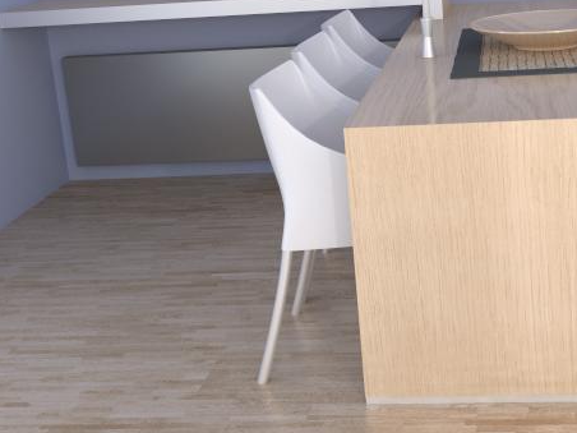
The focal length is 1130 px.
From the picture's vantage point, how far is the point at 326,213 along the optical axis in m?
2.90

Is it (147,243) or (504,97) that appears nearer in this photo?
(504,97)

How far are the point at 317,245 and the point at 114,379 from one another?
28.0 inches

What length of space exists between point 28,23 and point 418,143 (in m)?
2.57

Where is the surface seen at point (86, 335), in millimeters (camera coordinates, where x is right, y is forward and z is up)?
(-612, 3521, -361)

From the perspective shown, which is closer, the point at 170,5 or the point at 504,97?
the point at 504,97

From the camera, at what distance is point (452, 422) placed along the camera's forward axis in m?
2.73

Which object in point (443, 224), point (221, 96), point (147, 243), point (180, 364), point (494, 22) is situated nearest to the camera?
point (443, 224)

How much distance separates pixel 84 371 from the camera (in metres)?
3.26

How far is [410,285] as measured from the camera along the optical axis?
2.75 m

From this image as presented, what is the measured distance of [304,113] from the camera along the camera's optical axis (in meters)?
3.27

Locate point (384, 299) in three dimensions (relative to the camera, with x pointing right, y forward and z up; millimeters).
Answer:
(238, 2779, -204)

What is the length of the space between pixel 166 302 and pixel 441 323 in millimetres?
1228

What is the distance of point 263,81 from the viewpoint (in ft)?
10.3

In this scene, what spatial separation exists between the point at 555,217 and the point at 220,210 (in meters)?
2.26

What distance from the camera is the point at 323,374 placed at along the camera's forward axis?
3.07 m

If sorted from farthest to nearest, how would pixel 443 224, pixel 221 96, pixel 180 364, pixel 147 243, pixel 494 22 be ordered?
pixel 221 96 → pixel 147 243 → pixel 494 22 → pixel 180 364 → pixel 443 224

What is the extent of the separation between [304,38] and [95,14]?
3.00 feet

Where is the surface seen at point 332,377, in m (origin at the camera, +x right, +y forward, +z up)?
(0.12, 3.05, -0.43)

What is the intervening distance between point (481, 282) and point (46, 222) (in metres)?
2.51

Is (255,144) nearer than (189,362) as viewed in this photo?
No

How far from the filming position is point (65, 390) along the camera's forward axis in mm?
3151

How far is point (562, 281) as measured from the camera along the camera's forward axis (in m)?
2.68
